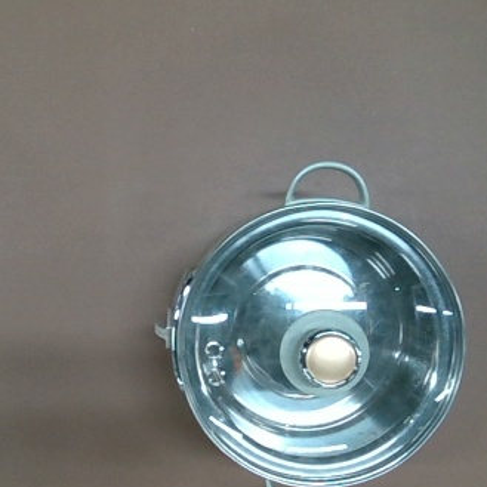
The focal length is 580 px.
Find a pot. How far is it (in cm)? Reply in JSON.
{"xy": [313, 333], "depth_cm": 43.7}
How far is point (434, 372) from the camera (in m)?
0.499
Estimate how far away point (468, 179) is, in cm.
59.7
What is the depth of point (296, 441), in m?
0.535
